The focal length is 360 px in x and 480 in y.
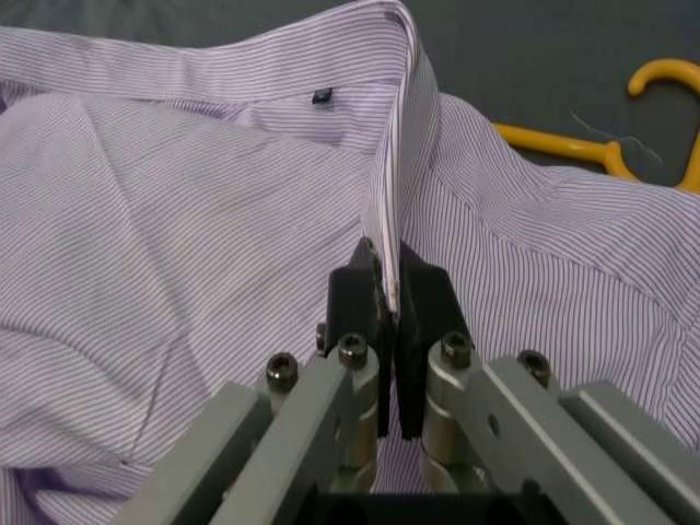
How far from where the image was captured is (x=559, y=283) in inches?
6.64

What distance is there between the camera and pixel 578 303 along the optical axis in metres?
0.165

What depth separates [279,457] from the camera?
6.1cm

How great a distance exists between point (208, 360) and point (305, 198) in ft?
0.266

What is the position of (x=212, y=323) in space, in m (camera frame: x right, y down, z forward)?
(-0.070, 0.023, 0.183)

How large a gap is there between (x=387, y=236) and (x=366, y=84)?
0.097m

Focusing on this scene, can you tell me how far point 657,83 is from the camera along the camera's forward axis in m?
0.282

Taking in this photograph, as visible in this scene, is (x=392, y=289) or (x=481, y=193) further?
(x=481, y=193)

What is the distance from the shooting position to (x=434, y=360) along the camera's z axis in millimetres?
90

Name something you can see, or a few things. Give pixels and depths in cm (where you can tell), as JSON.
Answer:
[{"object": "shirt", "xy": [164, 219], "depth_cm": 19.6}, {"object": "hanger", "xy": [569, 147]}]

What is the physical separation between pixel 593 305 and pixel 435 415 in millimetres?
117

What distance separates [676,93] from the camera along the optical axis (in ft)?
0.904

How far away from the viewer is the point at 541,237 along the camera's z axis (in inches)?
6.91

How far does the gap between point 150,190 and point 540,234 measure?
20.8cm

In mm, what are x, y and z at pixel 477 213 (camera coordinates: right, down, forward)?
(67, -20, 183)

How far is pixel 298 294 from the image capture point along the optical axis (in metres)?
0.184
